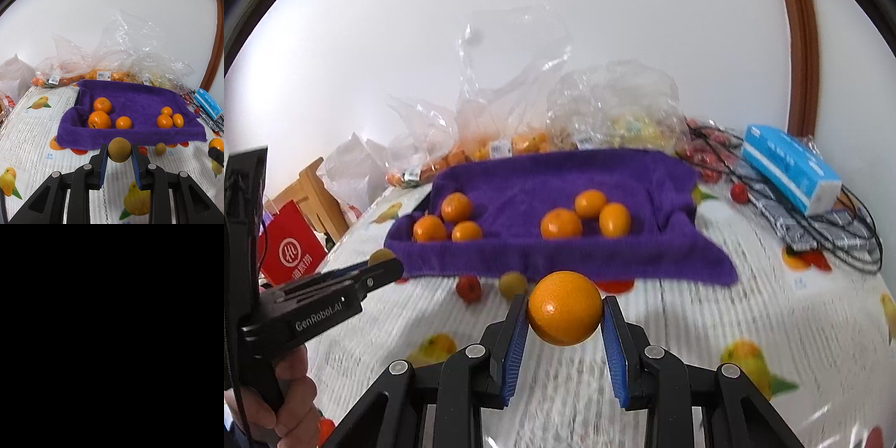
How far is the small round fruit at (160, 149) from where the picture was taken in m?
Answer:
0.178
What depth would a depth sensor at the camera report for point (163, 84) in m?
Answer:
0.355
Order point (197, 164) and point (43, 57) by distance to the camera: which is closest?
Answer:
point (197, 164)
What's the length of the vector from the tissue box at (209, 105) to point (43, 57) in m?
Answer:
0.808
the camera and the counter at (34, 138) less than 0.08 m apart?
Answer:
Nope
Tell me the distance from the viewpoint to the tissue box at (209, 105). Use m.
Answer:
0.313
